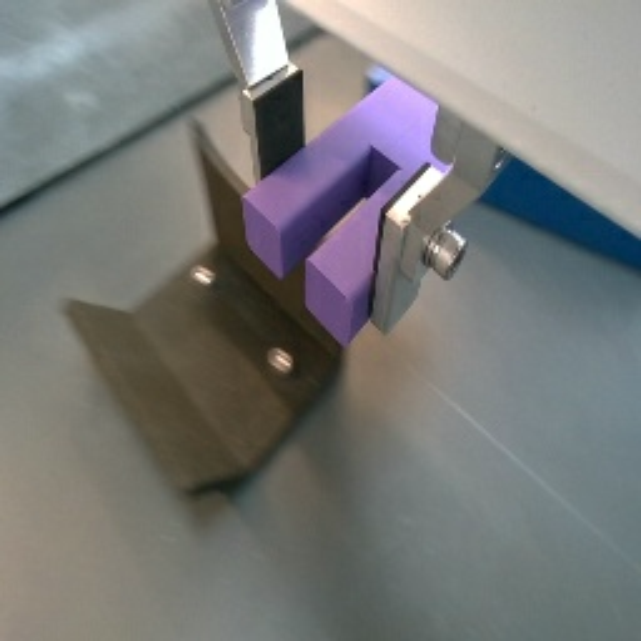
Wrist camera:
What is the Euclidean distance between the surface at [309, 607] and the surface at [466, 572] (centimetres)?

7cm.

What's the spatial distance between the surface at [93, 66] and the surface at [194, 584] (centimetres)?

34cm.

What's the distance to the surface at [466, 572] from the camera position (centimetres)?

18cm.

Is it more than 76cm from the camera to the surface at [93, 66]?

No.

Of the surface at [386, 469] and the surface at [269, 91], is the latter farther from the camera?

No.

